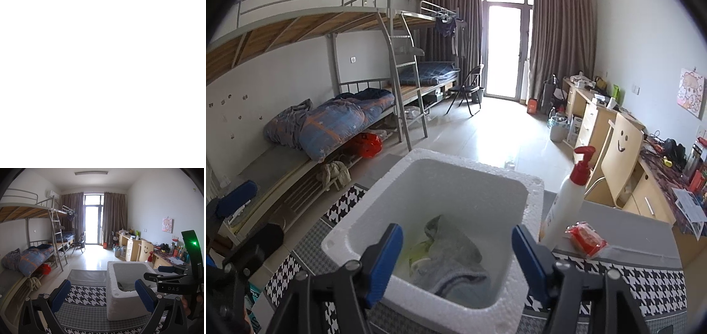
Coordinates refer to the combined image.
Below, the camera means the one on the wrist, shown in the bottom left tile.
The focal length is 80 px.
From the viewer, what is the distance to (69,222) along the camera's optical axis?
3.25 metres

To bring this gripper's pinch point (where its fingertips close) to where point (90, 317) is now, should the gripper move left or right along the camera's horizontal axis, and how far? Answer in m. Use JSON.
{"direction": "left", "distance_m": 0.046}

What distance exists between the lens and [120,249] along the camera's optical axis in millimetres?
2602

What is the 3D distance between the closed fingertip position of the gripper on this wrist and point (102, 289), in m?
0.27

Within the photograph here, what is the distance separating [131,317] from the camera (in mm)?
211

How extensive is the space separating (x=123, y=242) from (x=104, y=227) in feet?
4.58

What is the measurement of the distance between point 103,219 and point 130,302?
3.68 m

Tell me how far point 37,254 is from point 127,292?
51.28 inches

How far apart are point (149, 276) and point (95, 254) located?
8.654 ft

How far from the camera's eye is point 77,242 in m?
2.82

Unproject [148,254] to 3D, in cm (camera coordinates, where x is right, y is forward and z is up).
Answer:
(72.7, 110.1, 3.3)

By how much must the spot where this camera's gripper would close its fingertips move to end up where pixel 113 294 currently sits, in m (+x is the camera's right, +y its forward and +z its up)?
(0.025, 0.028, -0.048)

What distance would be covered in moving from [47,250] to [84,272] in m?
1.36

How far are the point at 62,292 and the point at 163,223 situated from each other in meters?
1.92

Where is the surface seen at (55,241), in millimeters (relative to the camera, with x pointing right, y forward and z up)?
(-1011, 1422, 327)

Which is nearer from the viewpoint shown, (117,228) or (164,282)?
(164,282)

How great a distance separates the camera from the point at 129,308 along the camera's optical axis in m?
0.17

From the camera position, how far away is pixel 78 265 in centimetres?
199.0

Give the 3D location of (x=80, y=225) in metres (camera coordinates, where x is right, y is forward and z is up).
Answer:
(-1.041, 3.323, 1.474)

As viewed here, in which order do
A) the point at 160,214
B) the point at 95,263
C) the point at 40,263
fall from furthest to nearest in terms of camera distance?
the point at 95,263
the point at 160,214
the point at 40,263

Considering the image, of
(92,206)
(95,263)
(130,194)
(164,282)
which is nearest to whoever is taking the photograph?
(164,282)

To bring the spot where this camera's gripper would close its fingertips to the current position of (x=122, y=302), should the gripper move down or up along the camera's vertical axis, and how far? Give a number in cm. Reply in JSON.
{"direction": "down", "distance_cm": 6.9}

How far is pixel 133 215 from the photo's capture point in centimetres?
268.6

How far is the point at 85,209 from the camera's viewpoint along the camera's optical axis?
3.22 metres

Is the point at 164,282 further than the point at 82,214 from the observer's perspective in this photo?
No

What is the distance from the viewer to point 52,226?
132.0 centimetres
